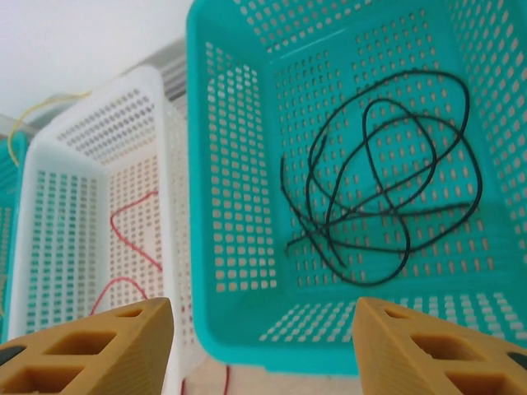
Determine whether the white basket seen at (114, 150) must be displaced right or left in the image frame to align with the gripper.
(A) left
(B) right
B

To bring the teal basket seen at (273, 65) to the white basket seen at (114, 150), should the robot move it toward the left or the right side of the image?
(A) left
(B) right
A

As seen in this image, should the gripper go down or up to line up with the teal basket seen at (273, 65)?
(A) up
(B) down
A

